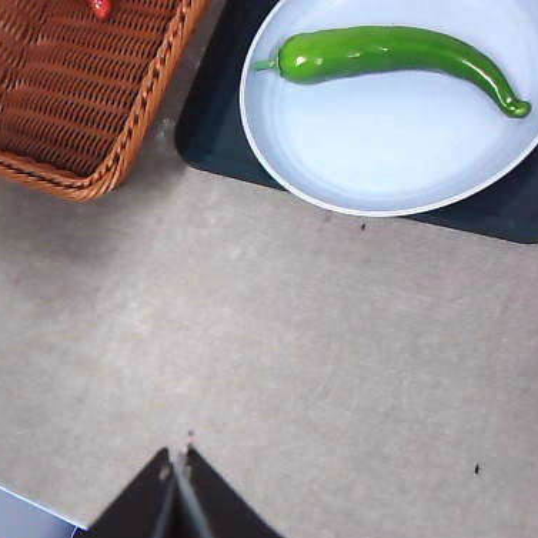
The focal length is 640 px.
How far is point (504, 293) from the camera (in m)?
0.385
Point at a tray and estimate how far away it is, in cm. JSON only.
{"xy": [523, 214], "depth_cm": 38.8}
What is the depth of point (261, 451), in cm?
41.0
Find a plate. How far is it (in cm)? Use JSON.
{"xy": [423, 159], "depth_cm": 41.3}
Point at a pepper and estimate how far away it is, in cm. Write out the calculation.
Location: (401, 53)
Opposite edges: (282, 43), (505, 79)
Span in pixels = sqrt((505 - 282)**2 + (79 - 43)**2) = 226 px
Physical span ~ 14.0 cm
Distance from the camera = focal length * physical span / span in pixels = 640 * 14.0 / 226 = 39.6 cm
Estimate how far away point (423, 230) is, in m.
0.409
